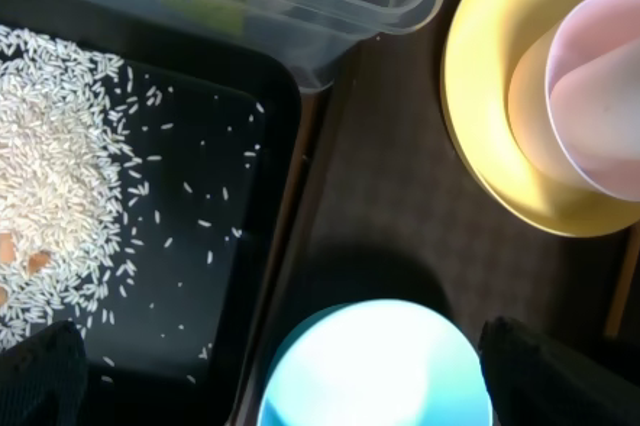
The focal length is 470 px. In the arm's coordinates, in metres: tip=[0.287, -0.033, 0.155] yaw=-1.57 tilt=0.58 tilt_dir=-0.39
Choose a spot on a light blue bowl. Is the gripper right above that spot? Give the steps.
Light blue bowl: at (375, 378)
Where the gripper would land: (205, 263)
Gap right in the image ~ 0.096 m
Gap up in the image ~ -0.066 m
Image right, in the arm's axes = (cos(yaw), sin(yaw)) = (cos(-1.57), sin(-1.57)) = (0.001, -1.000)
Image up, in the arm's axes = (-sin(yaw), cos(yaw)) = (1.000, 0.001)
Move = gap right * image right + gap up * image up = 0.096 * (0.001, -1.000) + (-0.066) * (1.000, 0.001) = (-0.066, -0.096) m
New position = tip + move = (0.287, -0.033) + (-0.066, -0.096) = (0.221, -0.129) m
Distance to move = sqrt((-0.066)**2 + (-0.096)**2) = 0.116 m
Lined up (within 0.02 m)? 0.116 >= 0.02, so no
